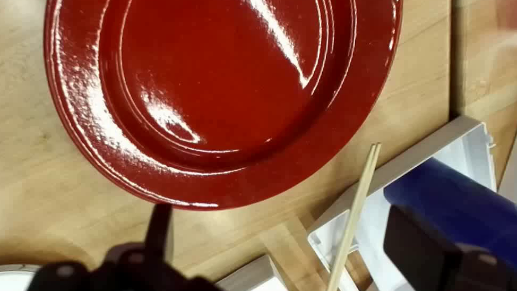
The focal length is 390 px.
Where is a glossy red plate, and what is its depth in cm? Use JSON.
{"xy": [218, 62], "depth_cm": 29.6}
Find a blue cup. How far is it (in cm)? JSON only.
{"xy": [468, 207], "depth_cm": 33.5}
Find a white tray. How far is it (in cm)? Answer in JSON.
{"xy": [405, 169], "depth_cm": 38.2}
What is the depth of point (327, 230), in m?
0.40
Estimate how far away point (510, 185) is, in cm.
45.4
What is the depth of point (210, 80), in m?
0.30
